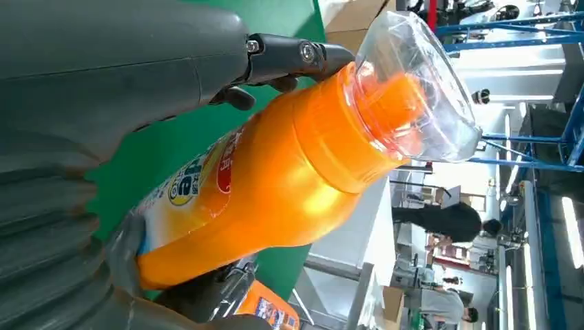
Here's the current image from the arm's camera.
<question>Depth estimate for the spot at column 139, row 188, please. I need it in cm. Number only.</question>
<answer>33.4</answer>
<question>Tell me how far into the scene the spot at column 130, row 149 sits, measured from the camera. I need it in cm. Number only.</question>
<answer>32.0</answer>
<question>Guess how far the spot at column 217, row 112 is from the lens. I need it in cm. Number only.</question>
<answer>43.0</answer>
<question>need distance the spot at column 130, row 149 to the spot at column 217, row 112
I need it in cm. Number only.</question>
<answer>14.2</answer>
